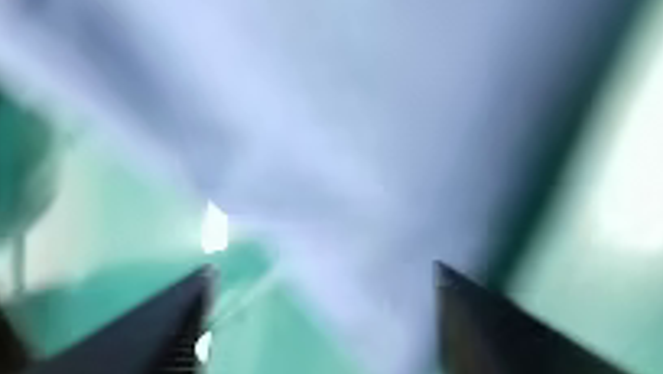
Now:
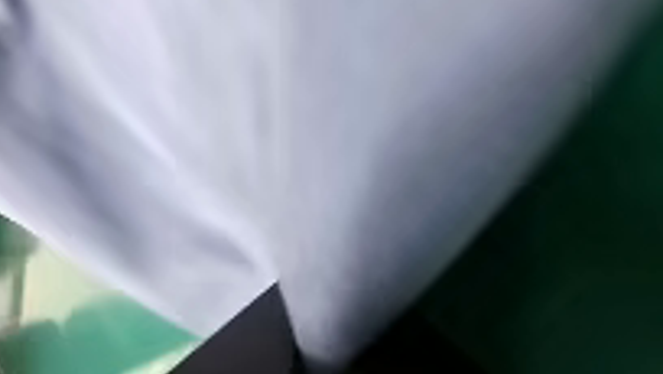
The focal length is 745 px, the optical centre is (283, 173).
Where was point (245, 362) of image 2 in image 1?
on the gripper
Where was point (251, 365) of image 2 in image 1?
on the gripper
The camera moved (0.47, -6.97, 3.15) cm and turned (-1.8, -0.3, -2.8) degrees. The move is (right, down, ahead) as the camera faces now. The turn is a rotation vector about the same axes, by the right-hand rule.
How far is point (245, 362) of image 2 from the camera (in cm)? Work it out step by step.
Same point in image 1: it moves with the camera, so can't triangulate
Estimated depth ≈ 11.6 cm
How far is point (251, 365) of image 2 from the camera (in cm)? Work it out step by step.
Same point in image 1: it moves with the camera, so can't triangulate
Estimated depth ≈ 11.6 cm
